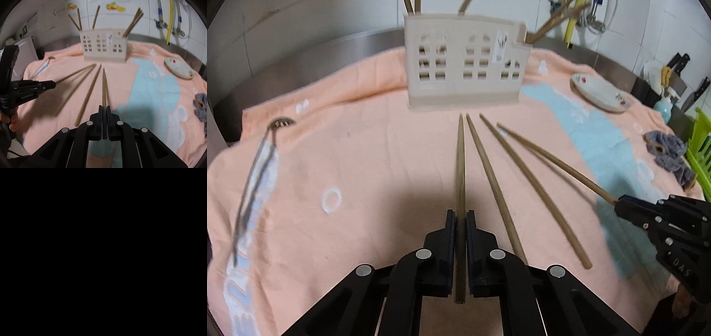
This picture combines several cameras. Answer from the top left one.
[INFO] the holder at (103, 45) z-depth: 0.27 m.
[INFO] farther one between the spot at pixel (72, 85) and the spot at pixel (166, 97): The spot at pixel (72, 85).
[INFO] the spot at pixel (139, 75) range from camera: 0.24 m.
